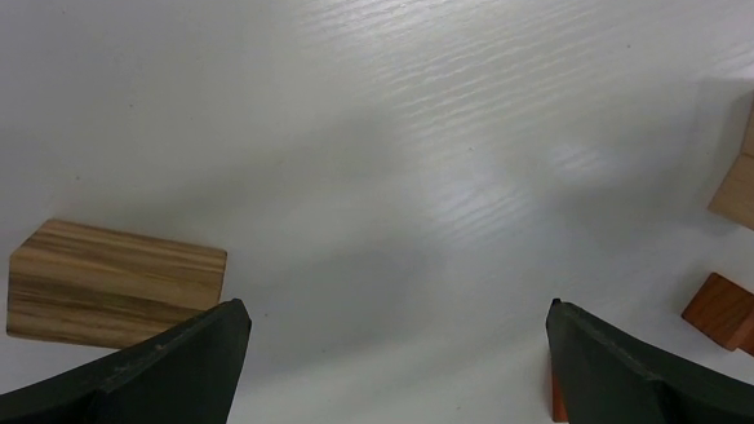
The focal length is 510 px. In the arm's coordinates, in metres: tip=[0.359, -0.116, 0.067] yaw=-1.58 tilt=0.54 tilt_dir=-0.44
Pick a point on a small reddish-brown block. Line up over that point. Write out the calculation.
Small reddish-brown block: at (739, 319)
Going straight down, the gripper lands at: (363, 241)
Offset right in the image ≈ 0.178 m
Offset up in the image ≈ -0.052 m
Image right, in the arm's axes = (cos(yaw), sin(yaw)) = (cos(-1.58), sin(-1.58)) = (-0.009, -1.000)
Image up, in the arm's axes = (-sin(yaw), cos(yaw)) = (1.000, -0.009)
Move = offset right · image right + offset up · image up = 0.178 · (-0.009, -1.000) + (-0.052) · (1.000, -0.009) = (-0.054, -0.178) m
Goal = tip + move = (0.359, -0.116) + (-0.054, -0.178) = (0.305, -0.294) m
Length of the move = √((-0.054)² + (-0.178)²) = 0.186 m
Lined up already (within 0.02 m)? 0.186 ≥ 0.02, so no
